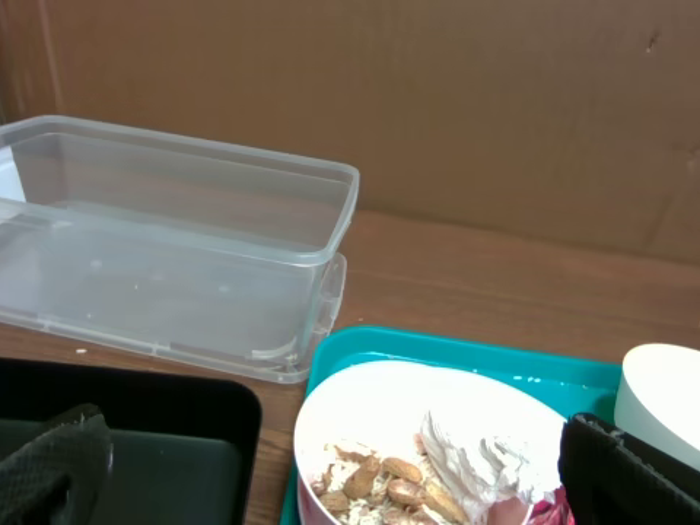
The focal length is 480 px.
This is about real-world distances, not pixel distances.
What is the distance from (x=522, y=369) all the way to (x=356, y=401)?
157mm

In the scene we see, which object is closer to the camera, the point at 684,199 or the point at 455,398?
the point at 455,398

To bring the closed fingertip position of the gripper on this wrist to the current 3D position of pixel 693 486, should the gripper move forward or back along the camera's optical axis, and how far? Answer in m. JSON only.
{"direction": "back", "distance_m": 0.029}

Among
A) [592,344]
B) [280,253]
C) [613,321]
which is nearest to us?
[280,253]

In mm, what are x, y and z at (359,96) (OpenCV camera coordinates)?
(10, -191, 547)

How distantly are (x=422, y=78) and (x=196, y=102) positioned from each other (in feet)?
0.885

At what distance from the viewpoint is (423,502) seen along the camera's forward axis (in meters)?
0.233

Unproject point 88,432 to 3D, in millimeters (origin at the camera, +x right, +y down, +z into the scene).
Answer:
(-49, 32, 86)

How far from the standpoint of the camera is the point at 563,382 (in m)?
0.374

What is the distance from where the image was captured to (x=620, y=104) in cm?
52.6

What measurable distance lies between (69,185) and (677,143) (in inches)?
26.16

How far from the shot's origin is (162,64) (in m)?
0.549

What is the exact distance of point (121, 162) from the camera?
0.454 meters

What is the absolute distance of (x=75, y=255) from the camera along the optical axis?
30.9 centimetres

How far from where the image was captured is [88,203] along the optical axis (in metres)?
0.484

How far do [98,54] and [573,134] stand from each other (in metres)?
0.563

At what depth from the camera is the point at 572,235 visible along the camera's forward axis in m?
0.607

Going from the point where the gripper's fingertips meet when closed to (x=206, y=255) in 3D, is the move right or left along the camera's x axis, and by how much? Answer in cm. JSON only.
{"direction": "left", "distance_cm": 8.5}

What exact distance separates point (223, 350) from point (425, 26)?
1.291ft

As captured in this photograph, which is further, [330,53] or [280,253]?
[330,53]

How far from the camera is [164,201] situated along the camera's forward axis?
47.1 centimetres

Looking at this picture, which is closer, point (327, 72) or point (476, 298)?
point (476, 298)

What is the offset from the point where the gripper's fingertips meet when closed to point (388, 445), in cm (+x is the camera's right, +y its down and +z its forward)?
(2.6, 7.1, 17.6)

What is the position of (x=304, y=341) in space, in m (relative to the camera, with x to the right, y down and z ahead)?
(-0.032, 0.055, 0.328)

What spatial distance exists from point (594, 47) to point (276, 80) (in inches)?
13.58

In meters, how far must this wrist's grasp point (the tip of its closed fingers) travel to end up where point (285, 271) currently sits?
0.196

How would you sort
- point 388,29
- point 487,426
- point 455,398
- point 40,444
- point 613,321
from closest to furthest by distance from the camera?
point 40,444 → point 487,426 → point 455,398 → point 613,321 → point 388,29
